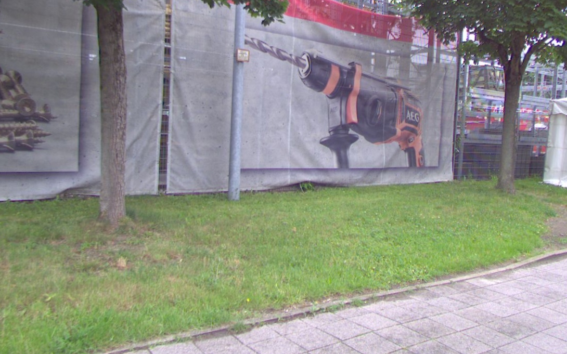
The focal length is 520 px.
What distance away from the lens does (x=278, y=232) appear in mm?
6542

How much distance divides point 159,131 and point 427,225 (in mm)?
5390

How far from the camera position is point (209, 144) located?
9270 mm

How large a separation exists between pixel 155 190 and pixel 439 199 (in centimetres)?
515

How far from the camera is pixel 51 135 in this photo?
7.76 meters

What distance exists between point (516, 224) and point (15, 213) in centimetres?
698

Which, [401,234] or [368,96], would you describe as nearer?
[401,234]

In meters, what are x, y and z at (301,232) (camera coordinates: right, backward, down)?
(0.24, -6.59, 0.67)

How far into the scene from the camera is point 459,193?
10.4 meters

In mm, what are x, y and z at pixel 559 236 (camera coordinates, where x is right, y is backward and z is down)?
(3919, -7301, 804)

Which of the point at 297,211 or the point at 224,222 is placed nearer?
the point at 224,222

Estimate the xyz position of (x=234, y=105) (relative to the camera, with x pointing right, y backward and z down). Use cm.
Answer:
(-83, -875, -118)

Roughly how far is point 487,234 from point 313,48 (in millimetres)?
5182

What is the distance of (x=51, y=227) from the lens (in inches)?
233

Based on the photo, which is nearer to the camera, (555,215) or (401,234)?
(401,234)

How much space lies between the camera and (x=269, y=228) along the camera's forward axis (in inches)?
265

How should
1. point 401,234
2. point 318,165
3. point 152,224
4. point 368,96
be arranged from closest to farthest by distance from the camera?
point 152,224 < point 401,234 < point 318,165 < point 368,96

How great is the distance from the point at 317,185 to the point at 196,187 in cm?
279

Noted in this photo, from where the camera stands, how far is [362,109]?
1139cm

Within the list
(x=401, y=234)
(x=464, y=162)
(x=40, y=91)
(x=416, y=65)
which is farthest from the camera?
(x=464, y=162)

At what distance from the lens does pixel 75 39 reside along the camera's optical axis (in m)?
7.79

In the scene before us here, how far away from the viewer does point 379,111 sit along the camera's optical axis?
1171cm

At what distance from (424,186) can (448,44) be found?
3.82 meters
